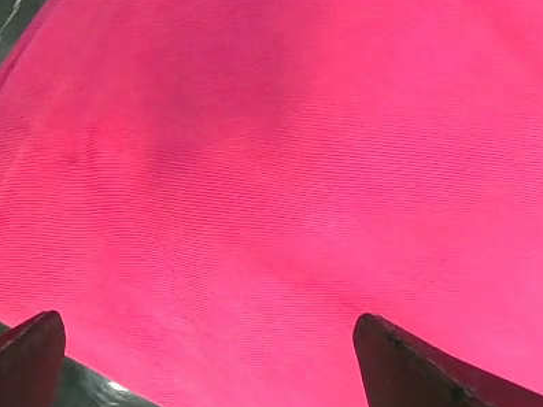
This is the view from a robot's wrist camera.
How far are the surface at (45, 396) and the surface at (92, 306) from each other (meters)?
0.095
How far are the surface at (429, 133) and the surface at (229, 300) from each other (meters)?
0.107
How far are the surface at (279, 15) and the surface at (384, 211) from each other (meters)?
0.090
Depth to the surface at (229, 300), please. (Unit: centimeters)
22.8
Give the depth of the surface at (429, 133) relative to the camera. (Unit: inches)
8.9
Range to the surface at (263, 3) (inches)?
7.9
